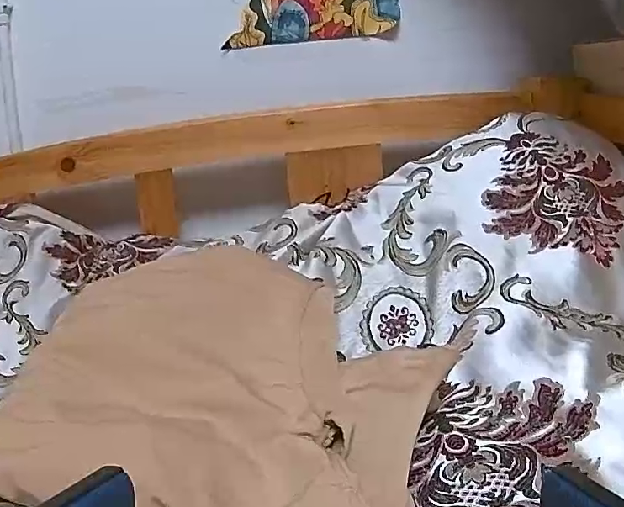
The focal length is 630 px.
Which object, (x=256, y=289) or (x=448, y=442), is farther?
(x=256, y=289)

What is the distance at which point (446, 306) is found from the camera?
52.7cm

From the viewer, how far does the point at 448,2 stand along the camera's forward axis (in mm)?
816

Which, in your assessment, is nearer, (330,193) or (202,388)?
(202,388)

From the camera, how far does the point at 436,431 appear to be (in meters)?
0.398

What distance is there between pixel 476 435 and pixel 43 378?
11.32 inches

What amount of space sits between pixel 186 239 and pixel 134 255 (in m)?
0.094

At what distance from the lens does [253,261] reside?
511mm

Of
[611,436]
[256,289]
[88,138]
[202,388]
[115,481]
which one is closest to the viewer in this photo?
[115,481]

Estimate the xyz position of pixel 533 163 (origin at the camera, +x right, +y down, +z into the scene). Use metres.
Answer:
(0.226, -0.096, 0.615)

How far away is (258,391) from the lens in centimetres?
38.5

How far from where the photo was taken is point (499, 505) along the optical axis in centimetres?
31.7

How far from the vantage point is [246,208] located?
0.822 meters

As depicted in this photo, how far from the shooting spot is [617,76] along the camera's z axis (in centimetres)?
68.3

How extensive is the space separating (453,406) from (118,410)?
227mm

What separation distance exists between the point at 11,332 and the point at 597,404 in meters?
0.569

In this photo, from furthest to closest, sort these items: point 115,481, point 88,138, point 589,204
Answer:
point 88,138 > point 589,204 > point 115,481

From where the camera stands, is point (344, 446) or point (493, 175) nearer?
point (344, 446)

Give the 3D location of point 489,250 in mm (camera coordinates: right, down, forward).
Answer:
(159, -5, 548)

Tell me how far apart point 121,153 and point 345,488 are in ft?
1.974

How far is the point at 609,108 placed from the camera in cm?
67.7

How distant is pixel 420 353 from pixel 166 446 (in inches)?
6.77

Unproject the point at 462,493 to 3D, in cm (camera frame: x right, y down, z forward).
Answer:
(8.7, 13.7, 33.5)
